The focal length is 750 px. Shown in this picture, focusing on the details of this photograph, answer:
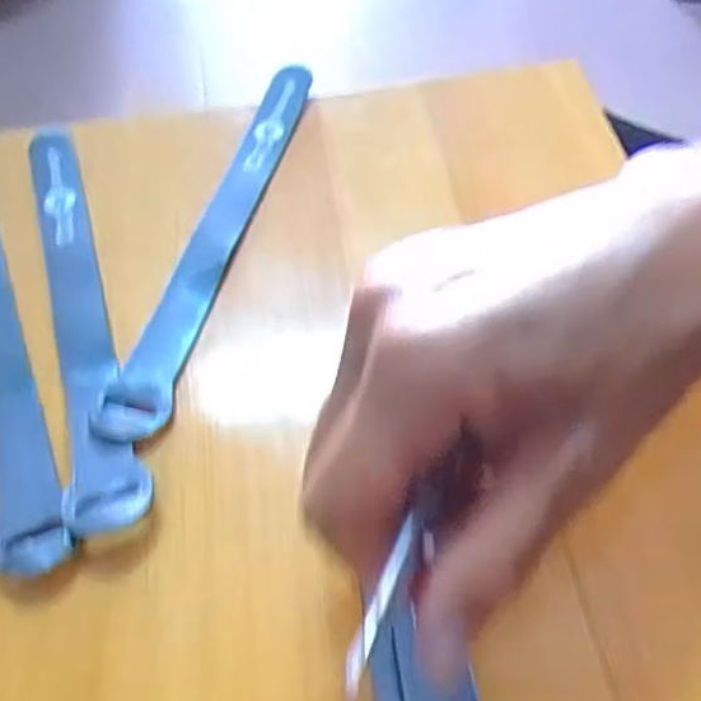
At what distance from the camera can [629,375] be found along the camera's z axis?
0.160 metres

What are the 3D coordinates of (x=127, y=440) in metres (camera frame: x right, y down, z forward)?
(-0.072, 0.029, 0.240)

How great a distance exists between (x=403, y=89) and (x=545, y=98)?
0.211 ft

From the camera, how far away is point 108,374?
0.836 ft

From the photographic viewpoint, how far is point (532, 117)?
350 millimetres

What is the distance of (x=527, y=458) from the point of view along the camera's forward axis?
16.4 cm

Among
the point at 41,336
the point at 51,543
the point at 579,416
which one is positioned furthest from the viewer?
the point at 41,336

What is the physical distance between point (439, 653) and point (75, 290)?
0.193 m

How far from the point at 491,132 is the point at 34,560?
0.265 metres

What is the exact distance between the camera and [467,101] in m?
0.345

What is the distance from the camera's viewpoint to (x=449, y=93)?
0.343m

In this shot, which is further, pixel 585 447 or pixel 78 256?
pixel 78 256

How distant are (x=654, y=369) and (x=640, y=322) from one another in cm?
1.1

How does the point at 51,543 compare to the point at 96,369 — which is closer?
the point at 51,543

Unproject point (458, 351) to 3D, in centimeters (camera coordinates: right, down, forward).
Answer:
(2.3, 0.0, 15.9)

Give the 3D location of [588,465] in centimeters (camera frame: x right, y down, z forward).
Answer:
(5.2, 2.5, 16.5)

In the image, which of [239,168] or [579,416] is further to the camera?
[239,168]

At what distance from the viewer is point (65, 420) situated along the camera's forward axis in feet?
0.812

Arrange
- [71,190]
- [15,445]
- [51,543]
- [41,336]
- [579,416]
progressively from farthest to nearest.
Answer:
1. [71,190]
2. [41,336]
3. [15,445]
4. [51,543]
5. [579,416]

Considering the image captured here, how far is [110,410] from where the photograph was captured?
0.811 ft

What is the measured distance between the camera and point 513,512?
16.6 cm

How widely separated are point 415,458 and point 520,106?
0.775 feet

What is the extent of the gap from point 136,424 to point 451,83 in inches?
8.15
